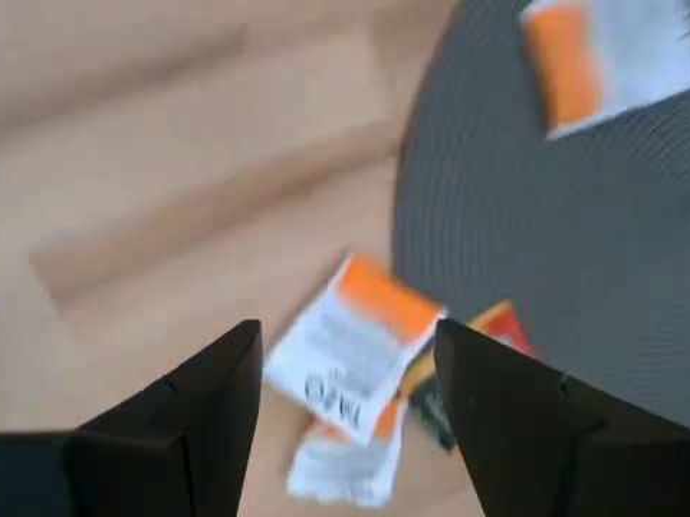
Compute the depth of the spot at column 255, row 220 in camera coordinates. 8.5 inches
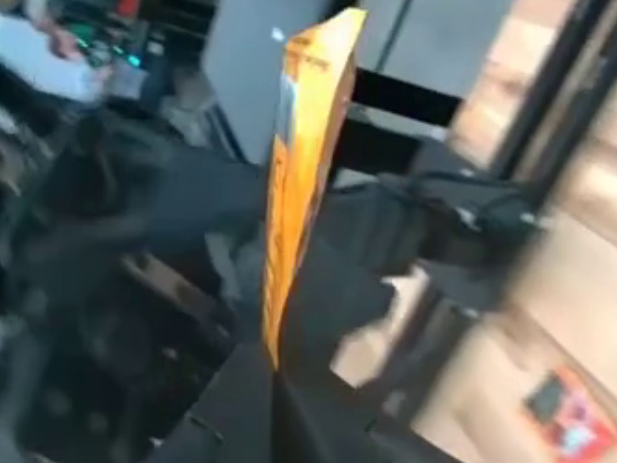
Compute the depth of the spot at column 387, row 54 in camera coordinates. 107.7 inches
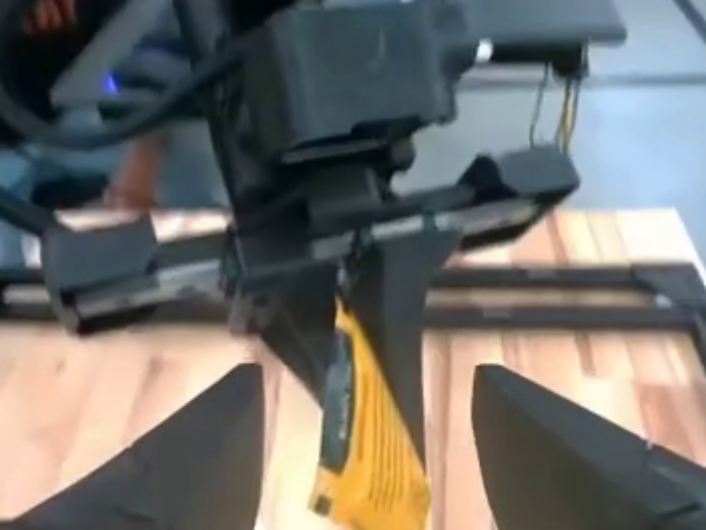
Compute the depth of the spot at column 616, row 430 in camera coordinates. 3.2 inches
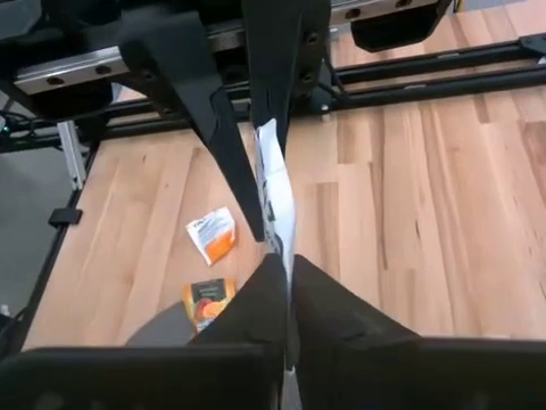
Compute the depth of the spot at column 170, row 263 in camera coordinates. 19.6 inches
